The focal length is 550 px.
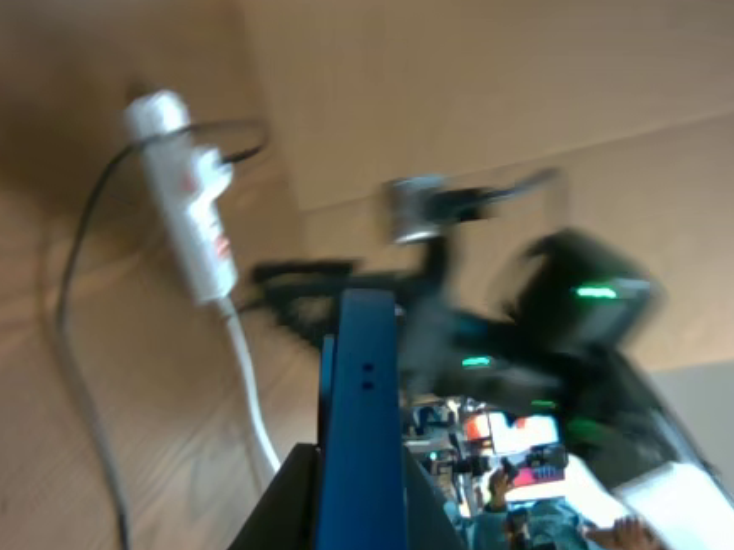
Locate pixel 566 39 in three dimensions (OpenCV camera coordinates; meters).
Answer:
(0.293, -0.347, 0.812)

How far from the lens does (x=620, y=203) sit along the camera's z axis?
0.876 m

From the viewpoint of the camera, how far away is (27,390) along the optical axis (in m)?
0.335

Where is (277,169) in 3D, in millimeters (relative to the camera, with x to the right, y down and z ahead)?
(-149, -175, 909)

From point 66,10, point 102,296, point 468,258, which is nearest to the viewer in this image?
point 102,296

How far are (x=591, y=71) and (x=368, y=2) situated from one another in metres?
0.352

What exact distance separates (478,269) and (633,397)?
622 millimetres

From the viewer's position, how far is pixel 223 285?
0.576m

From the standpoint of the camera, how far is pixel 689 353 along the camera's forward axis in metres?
0.936

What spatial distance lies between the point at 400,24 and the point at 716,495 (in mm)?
742

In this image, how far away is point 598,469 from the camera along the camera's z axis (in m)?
0.332

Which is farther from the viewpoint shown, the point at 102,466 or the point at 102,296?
the point at 102,296

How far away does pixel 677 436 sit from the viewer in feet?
1.113

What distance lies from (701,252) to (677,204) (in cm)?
8.9

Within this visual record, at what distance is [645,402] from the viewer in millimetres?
339

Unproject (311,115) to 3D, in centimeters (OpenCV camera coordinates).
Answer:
(-9.4, -26.6, 91.6)

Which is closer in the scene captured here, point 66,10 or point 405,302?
point 405,302

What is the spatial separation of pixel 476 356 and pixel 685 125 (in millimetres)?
700

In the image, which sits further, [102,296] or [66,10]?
[66,10]

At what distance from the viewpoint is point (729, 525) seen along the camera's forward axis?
0.364m

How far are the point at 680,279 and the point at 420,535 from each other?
38.44 inches

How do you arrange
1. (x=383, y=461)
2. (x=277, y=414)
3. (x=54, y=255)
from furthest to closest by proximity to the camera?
1. (x=277, y=414)
2. (x=54, y=255)
3. (x=383, y=461)

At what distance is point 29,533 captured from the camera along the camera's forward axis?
31.5 cm
